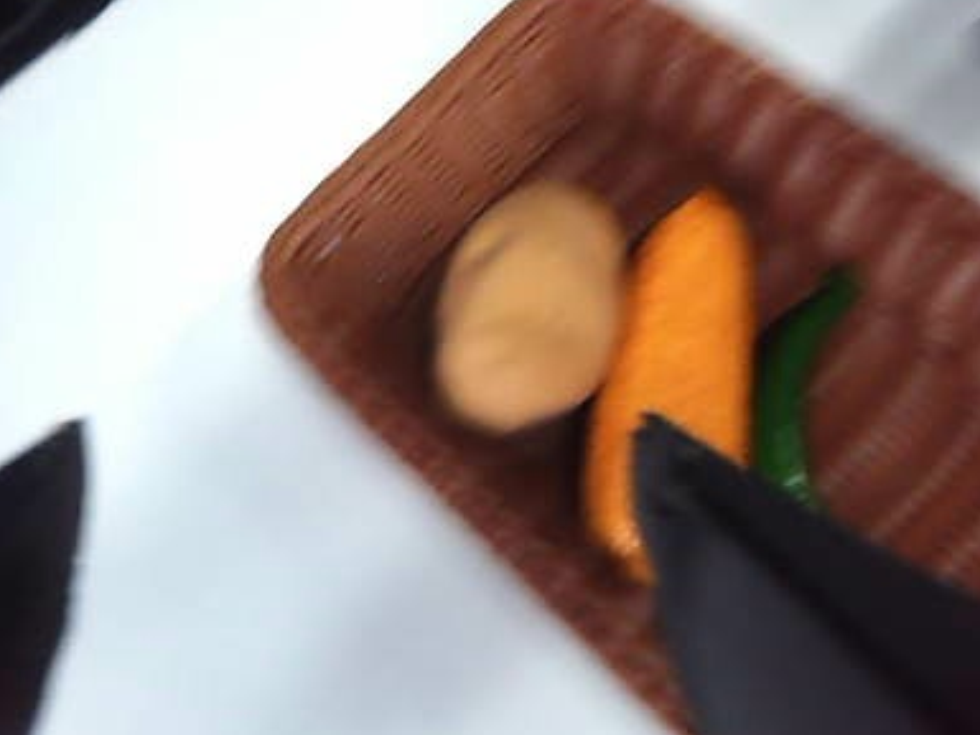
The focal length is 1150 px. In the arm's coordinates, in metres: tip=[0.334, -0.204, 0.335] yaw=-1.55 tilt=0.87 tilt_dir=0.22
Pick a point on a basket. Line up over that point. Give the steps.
Basket: at (953, 349)
Going straight down, the gripper lands at: (575, 710)
Offset right in the picture ≈ 0.142 m
Offset up in the picture ≈ 0.110 m
Picture right, in the arm's axes = (cos(yaw), sin(yaw)) = (cos(-1.55), sin(-1.55)) = (0.021, -1.000)
Picture up, in the arm's axes = (-sin(yaw), cos(yaw)) = (1.000, 0.021)
Move = offset right × picture right + offset up × picture up = 0.142 × (0.021, -1.000) + 0.110 × (1.000, 0.021) = (0.113, -0.140) m
Target = tip + move = (0.334, -0.204) + (0.113, -0.140) = (0.447, -0.344) m
Length of the move = √(0.113² + (-0.140)²) = 0.180 m
Lined up to begin with (within 0.02 m)? 0.180 ≥ 0.02, so no
